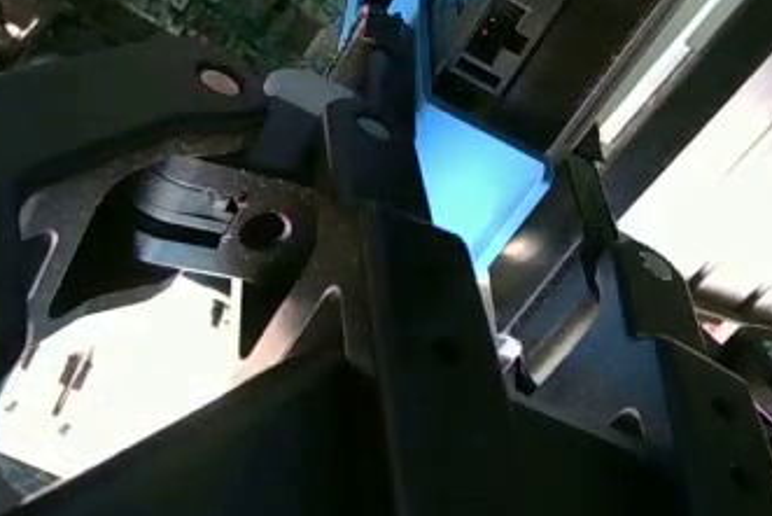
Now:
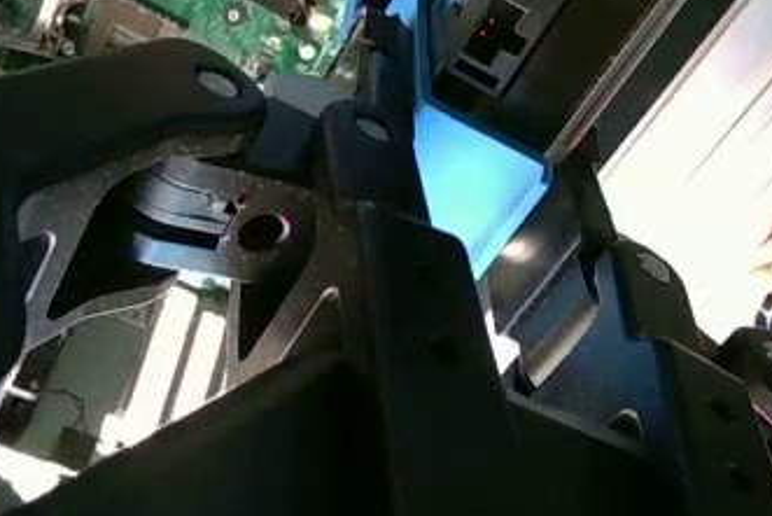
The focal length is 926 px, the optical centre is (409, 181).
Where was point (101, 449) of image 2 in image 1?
hidden
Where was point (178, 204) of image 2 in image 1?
moved
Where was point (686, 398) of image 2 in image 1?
on the gripper
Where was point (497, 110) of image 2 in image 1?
moved
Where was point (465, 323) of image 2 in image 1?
on the gripper
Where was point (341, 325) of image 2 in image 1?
on the gripper
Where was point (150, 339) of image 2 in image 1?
hidden
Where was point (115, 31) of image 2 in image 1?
out of view
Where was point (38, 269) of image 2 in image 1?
on the gripper
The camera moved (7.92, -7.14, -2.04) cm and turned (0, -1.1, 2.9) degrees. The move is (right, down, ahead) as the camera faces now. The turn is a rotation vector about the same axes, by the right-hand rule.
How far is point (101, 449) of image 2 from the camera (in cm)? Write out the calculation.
In image 1: hidden, so can't triangulate
Depth ≈ 40.9 cm
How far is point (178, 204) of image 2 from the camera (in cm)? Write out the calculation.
In image 1: it moved, so can't triangulate
Depth ≈ 10.6 cm
